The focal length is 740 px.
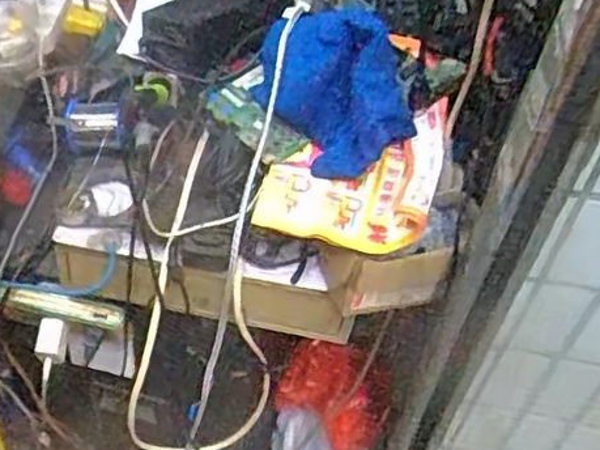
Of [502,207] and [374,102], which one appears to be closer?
[502,207]

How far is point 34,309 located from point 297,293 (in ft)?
1.060

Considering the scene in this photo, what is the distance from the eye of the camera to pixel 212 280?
2.560ft

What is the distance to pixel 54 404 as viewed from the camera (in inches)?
42.56

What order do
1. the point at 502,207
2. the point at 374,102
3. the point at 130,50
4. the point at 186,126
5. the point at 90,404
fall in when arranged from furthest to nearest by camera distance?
the point at 90,404 → the point at 130,50 → the point at 186,126 → the point at 374,102 → the point at 502,207

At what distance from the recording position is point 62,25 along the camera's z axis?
0.998m

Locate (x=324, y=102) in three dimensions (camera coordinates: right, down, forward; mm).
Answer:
(23, -120, 744)

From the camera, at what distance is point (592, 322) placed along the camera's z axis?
27.81 inches

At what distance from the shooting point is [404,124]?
732 mm

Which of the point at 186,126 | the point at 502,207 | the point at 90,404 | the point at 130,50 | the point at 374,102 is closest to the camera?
the point at 502,207

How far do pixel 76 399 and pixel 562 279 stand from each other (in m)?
0.713

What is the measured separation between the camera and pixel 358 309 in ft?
2.480

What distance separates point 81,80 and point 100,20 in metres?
0.149

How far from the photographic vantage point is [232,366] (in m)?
0.911

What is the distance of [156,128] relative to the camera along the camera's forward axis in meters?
0.821

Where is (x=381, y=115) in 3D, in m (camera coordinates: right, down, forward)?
(0.075, -0.104, 0.731)

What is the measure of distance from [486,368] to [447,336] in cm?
6.0

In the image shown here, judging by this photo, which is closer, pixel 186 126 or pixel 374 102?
pixel 374 102

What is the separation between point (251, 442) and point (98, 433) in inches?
13.31

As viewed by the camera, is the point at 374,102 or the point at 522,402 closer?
the point at 374,102

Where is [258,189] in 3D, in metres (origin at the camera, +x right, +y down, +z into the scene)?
(-0.043, -0.036, 0.750)

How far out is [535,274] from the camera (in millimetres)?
665

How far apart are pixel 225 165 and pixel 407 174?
0.186 meters
